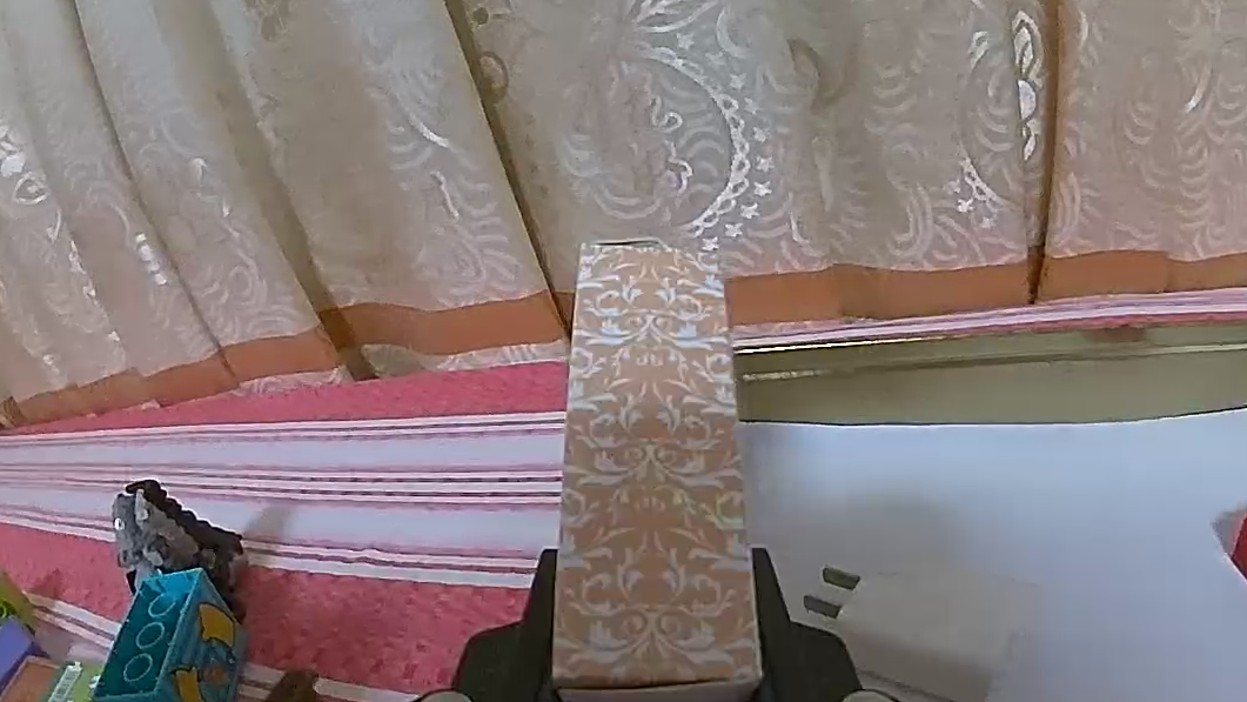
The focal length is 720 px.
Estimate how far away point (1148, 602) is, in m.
0.18
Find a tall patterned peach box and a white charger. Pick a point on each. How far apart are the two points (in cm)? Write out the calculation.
Tall patterned peach box: pixel (655, 606), depth ≈ 8.3 cm
White charger: pixel (923, 633), depth ≈ 17.5 cm
Offset in the image plane ≈ 8.3 cm
Depth offset = 17.5 − 8.3 = 9.2 cm
Total distance = √(offset in the image plane² + depth offset²) = √(8.3² + 9.2²) = 12.4 cm
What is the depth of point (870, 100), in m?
0.33
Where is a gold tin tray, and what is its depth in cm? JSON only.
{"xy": [1171, 367], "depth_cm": 24.2}
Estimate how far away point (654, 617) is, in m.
0.08
